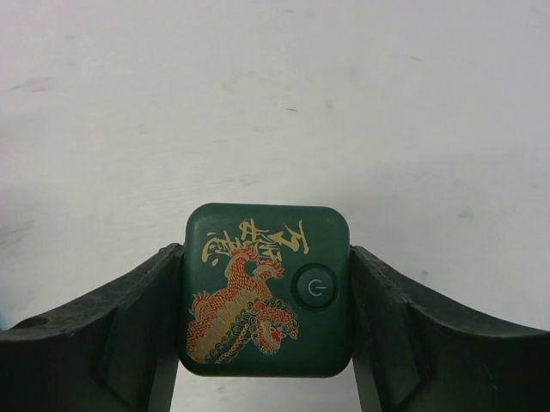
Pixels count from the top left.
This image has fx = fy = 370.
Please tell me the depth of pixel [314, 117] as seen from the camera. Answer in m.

0.300 m.

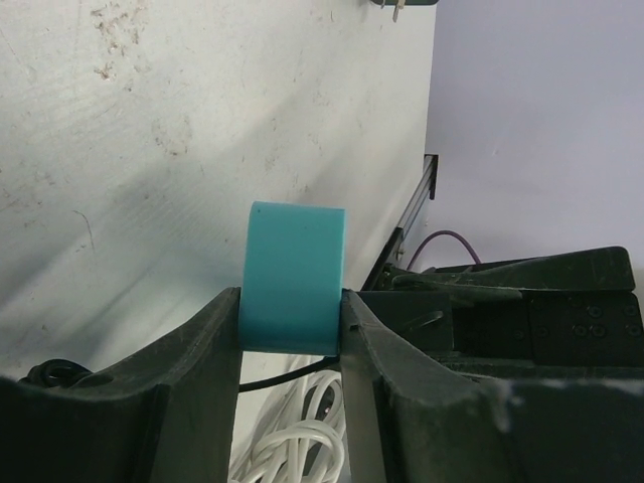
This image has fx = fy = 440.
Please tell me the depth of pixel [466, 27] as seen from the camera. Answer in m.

0.639 m.

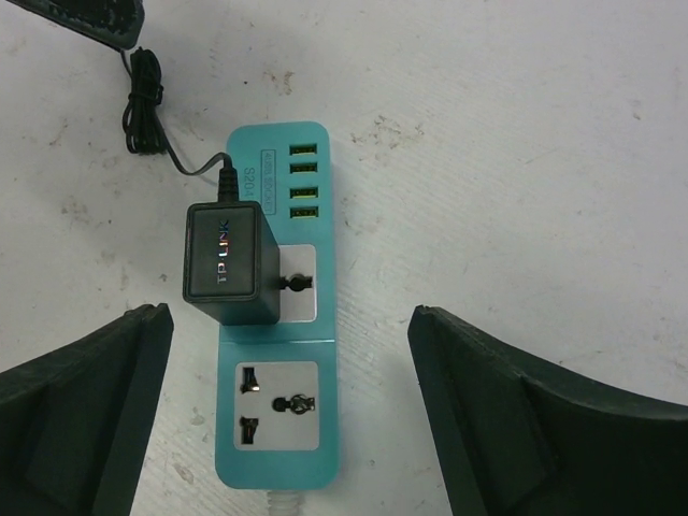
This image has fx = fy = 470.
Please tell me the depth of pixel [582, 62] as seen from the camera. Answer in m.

0.263 m.

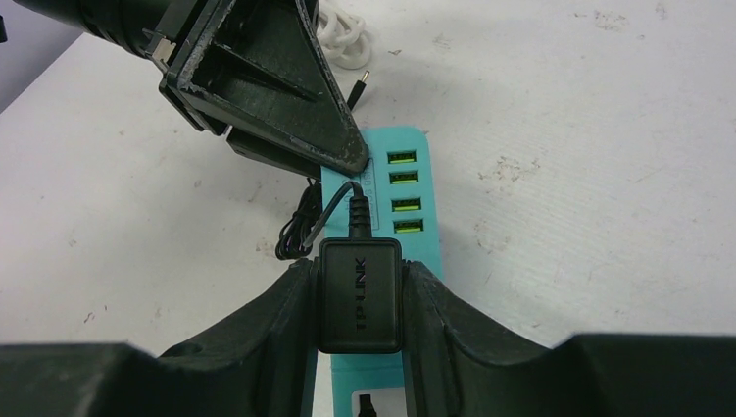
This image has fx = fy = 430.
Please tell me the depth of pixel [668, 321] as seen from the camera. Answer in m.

0.206 m.

